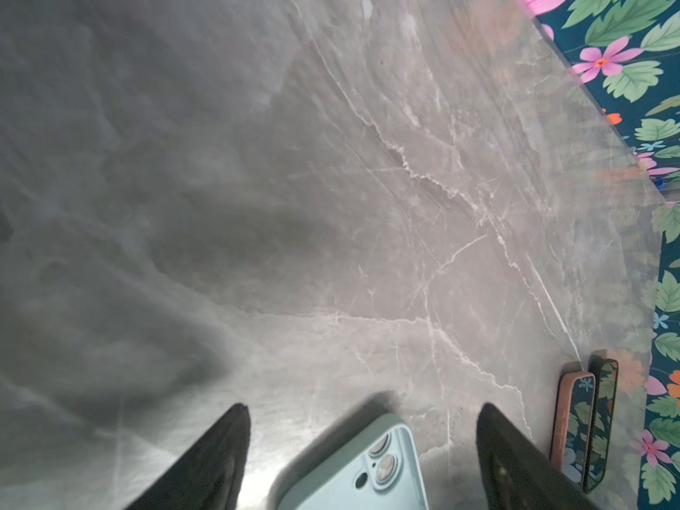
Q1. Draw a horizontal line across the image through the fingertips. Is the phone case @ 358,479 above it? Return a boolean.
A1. false

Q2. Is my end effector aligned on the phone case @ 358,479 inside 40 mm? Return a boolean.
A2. false

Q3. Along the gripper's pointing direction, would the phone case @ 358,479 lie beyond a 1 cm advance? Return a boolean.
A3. true

